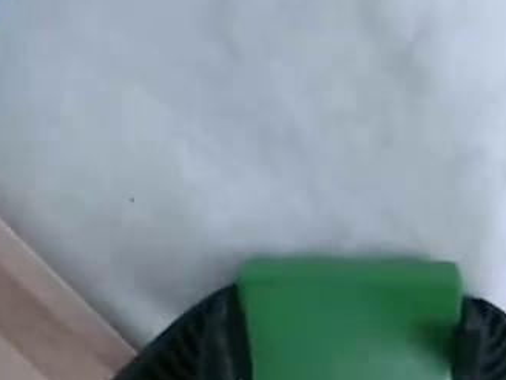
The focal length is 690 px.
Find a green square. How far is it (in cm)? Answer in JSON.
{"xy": [350, 337], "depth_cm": 12.2}
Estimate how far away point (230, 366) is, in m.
0.11
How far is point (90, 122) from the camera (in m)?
0.11
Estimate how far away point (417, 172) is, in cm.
11.4
